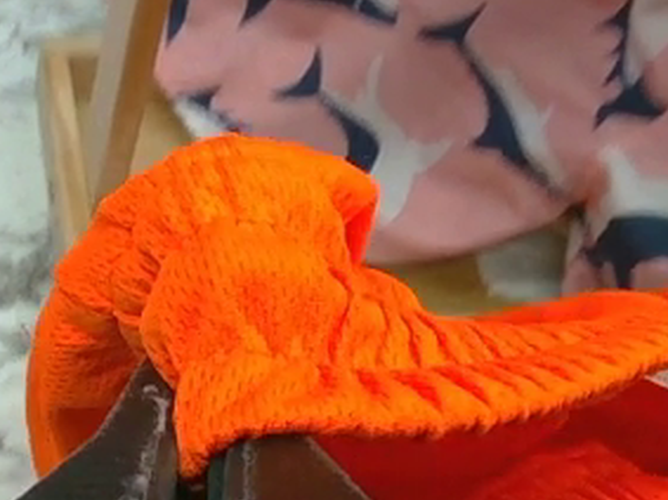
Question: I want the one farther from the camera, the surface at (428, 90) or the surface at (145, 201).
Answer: surface at (428, 90)

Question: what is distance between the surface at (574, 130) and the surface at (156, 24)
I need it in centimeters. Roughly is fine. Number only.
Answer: 25

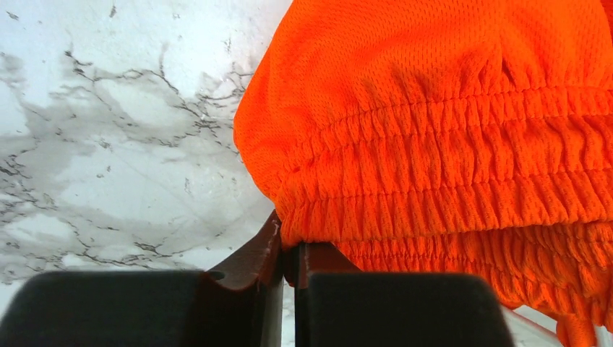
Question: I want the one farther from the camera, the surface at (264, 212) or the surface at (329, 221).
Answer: surface at (264, 212)

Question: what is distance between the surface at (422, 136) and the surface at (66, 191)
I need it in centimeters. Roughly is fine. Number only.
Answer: 21

